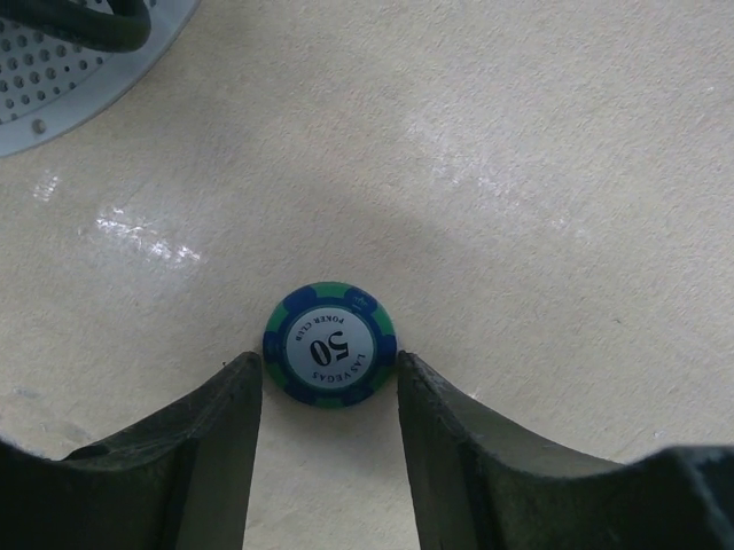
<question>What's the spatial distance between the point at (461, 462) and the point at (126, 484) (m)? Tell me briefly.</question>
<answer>My estimate is 0.048 meters.</answer>
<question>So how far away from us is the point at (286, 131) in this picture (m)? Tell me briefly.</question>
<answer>I'd estimate 0.135 meters.</answer>
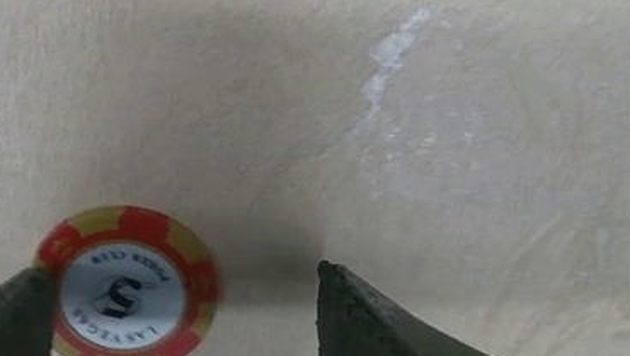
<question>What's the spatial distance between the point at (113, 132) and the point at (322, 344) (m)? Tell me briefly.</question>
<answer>My estimate is 0.057 meters.</answer>
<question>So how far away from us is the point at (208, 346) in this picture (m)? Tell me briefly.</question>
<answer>I'd estimate 0.162 meters.</answer>
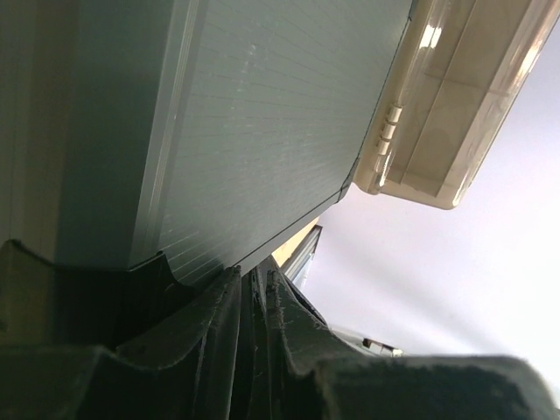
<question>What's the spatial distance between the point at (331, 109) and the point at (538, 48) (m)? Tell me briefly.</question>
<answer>My estimate is 0.299 meters.</answer>
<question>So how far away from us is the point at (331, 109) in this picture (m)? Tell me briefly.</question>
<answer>I'd estimate 0.199 meters.</answer>
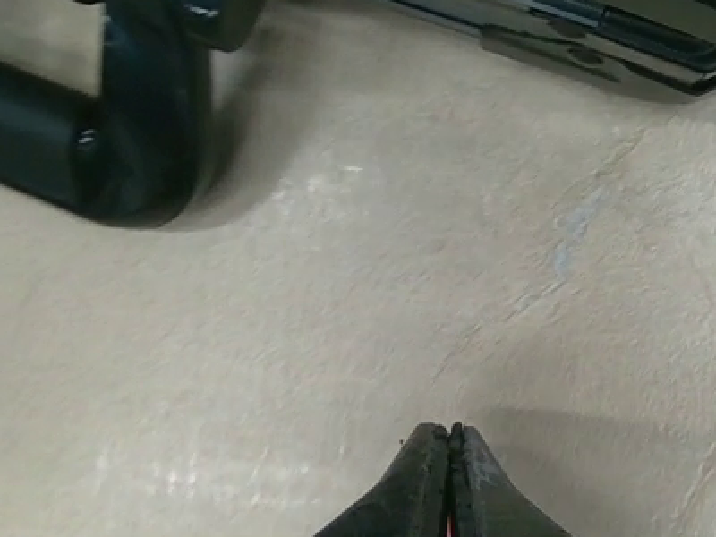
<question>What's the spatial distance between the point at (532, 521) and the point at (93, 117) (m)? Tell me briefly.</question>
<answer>My estimate is 0.114 meters.</answer>
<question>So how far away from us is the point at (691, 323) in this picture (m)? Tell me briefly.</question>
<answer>I'd estimate 0.149 meters.</answer>
